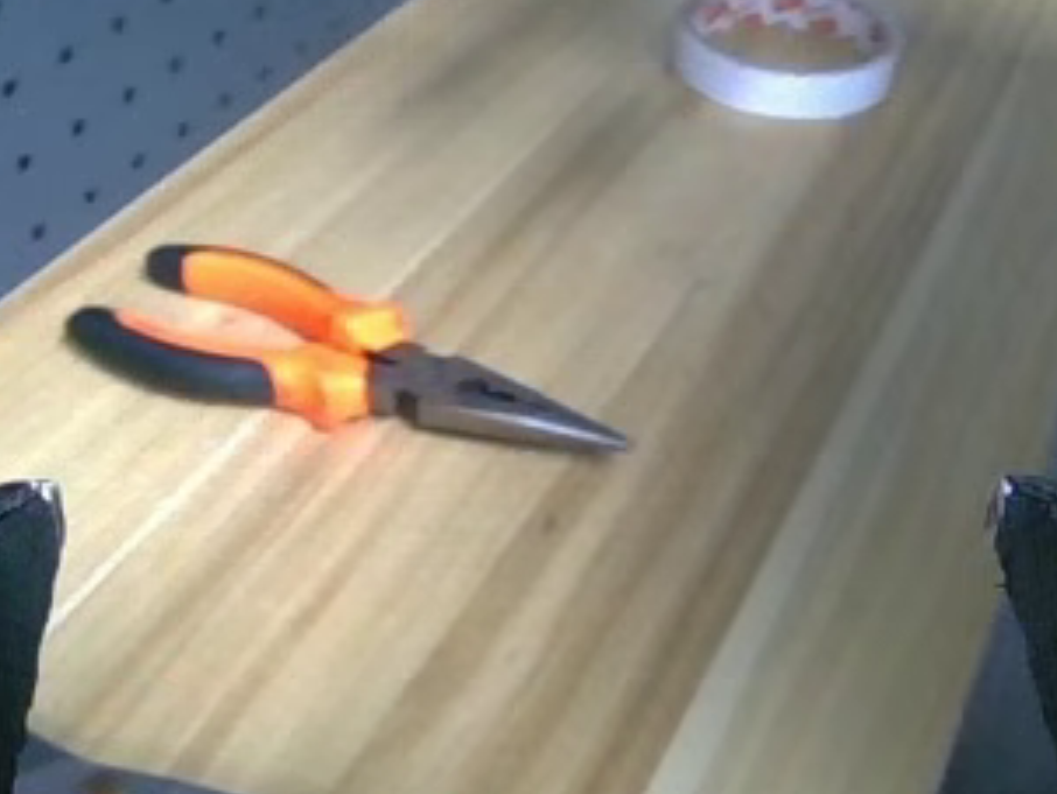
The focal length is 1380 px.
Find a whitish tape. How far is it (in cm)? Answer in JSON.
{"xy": [789, 50], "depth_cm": 51.6}
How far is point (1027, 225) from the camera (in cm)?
45.4
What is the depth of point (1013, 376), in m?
0.392
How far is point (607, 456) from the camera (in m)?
0.366
